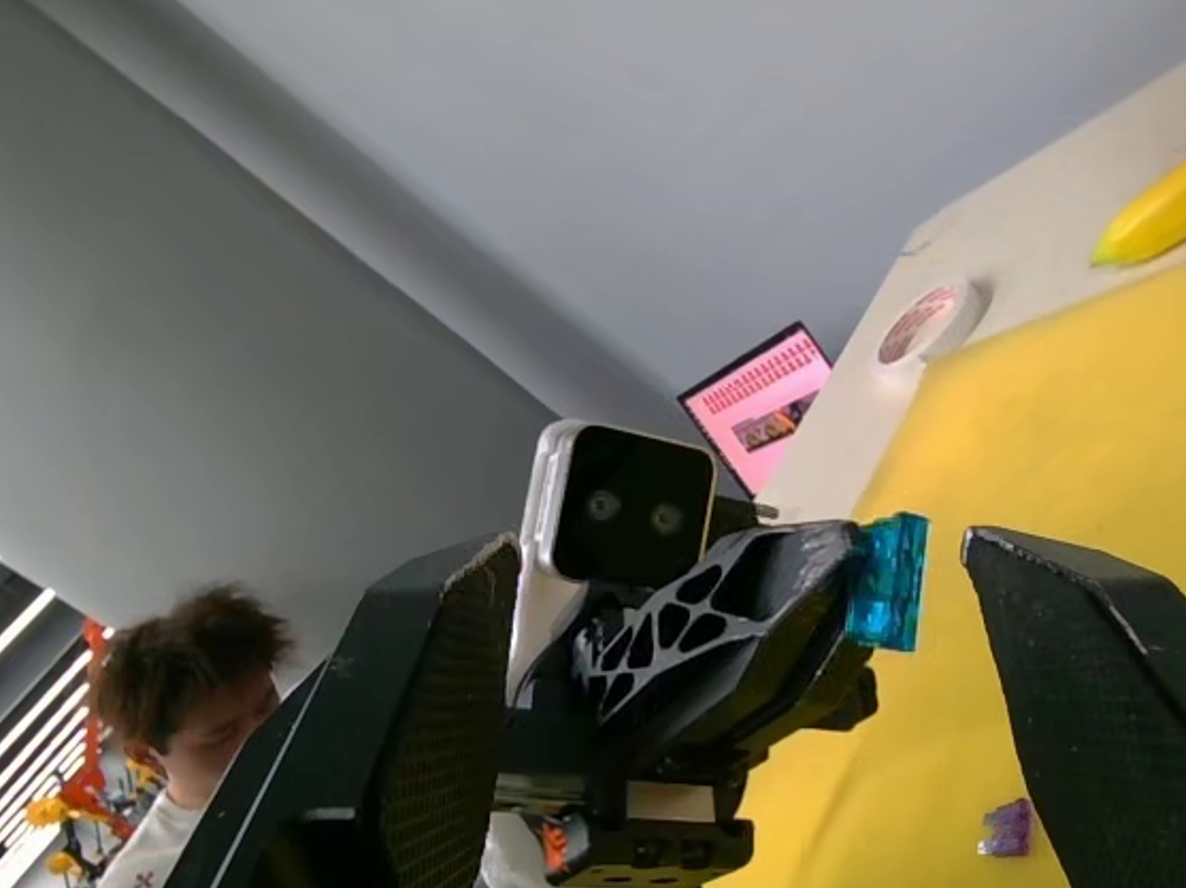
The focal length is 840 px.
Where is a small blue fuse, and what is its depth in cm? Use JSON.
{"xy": [895, 584], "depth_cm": 11.1}
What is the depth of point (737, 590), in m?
0.136
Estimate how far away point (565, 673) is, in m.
0.183
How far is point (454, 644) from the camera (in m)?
0.076
